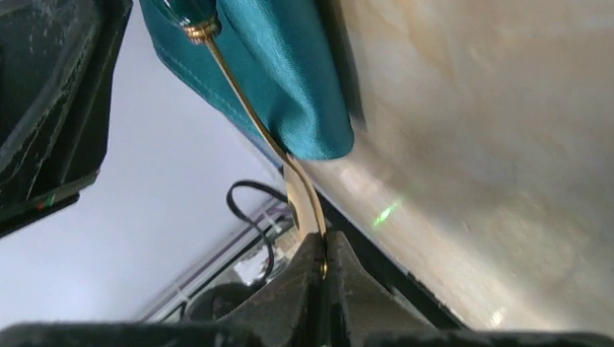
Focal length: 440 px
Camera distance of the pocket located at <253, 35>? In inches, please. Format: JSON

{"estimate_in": 3.4}

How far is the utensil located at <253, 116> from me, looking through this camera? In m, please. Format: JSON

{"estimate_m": 0.114}

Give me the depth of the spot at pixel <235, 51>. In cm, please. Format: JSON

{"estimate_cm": 11.3}

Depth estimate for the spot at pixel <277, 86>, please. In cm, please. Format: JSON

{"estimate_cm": 10.6}

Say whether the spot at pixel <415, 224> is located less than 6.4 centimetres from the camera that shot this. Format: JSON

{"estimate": false}

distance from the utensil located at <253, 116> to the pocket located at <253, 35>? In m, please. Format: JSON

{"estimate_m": 0.031}

